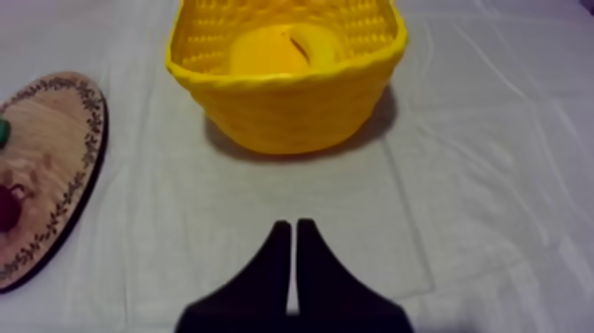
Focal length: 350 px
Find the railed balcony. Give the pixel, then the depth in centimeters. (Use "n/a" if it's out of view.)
n/a
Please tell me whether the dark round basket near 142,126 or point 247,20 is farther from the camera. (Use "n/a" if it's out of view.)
n/a
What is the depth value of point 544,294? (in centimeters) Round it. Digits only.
22
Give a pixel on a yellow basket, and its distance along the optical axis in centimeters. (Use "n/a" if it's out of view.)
292,111, 24cm
